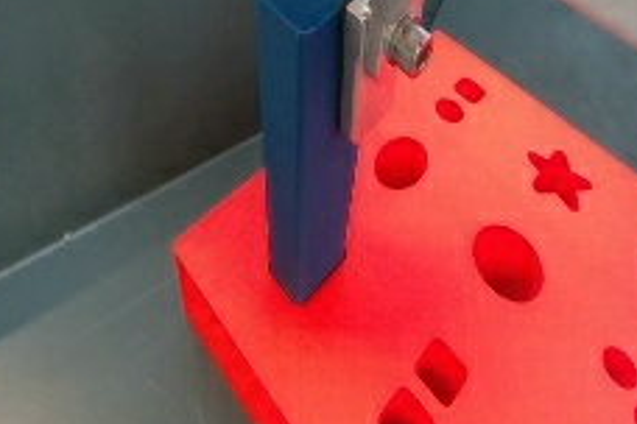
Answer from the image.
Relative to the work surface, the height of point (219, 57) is 2 in.
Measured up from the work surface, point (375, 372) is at 2 in.
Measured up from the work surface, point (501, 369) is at 2 in.
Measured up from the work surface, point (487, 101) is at 2 in.
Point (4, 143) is 2 in above the work surface.
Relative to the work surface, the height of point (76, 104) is 2 in.
